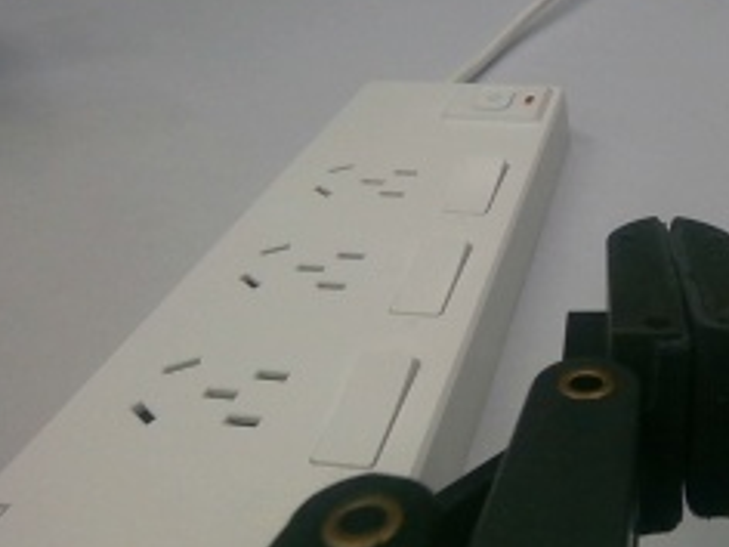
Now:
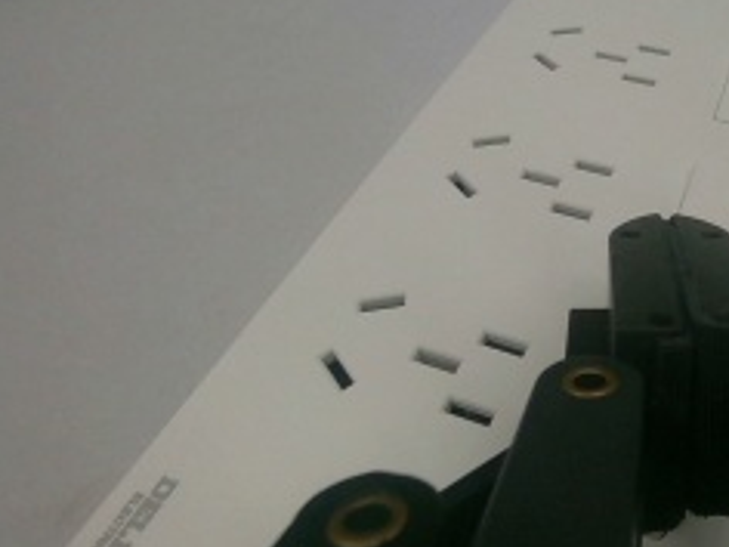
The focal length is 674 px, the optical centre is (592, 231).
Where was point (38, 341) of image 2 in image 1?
out of view
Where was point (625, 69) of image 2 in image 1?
[382, 187]
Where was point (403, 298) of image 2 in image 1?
[199, 359]
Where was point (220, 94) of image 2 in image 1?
[62, 256]
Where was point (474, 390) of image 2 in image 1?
[247, 408]
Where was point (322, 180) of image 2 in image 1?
[150, 307]
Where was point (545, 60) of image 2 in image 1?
[322, 190]
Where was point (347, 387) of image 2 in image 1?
[151, 422]
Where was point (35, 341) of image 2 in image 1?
out of view
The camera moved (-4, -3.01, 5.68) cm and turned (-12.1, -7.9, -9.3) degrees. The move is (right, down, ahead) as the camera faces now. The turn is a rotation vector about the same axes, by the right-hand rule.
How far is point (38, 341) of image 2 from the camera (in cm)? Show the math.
Match in image 1: out of view, so can't triangulate
Estimated depth ≈ 13.9 cm
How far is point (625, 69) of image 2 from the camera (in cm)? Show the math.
Match in image 1: (382, 187)
Lens distortion: small
Corrected for the turn = (382, 187) rotated by (12.1, 7.9, 9.3) degrees = (495, 17)
Parallax in x = 495 − 625 = -130 px
Pixels from centre = 495 − 592 = -97 px
Depth = (focal length × move right − pixels from centre × move ahead) ÷ parallax = (674 × (-4) − (-97) × 5.68) ÷ (-130) = (-2696 − (-550.96)) ÷ (-130) = -2145.04 ÷ (-130) = 16.5 cm
